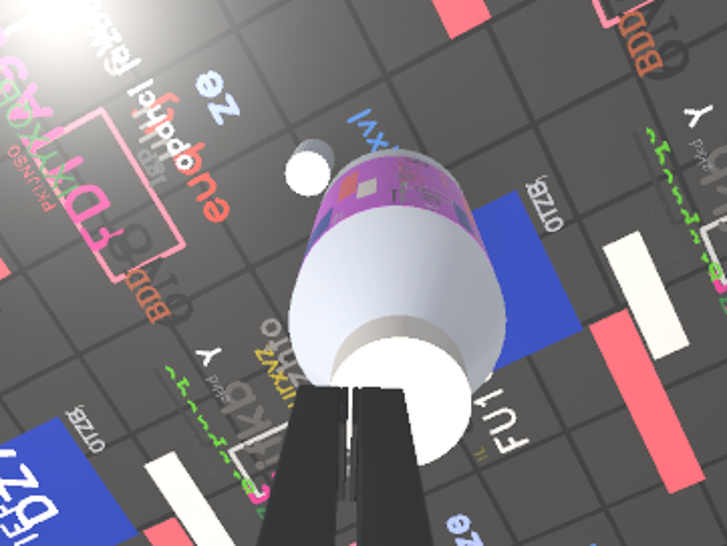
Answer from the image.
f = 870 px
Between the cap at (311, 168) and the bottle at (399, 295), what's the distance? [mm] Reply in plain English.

They're about 105 millimetres apart.

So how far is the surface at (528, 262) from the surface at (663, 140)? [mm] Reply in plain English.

About 65 millimetres, straight-line.

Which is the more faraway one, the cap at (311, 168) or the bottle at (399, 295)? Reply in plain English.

The cap is the farther one.

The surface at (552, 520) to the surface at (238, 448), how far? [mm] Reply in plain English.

Best guess: 134 millimetres.

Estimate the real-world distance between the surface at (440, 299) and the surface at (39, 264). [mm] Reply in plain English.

approx 195 millimetres

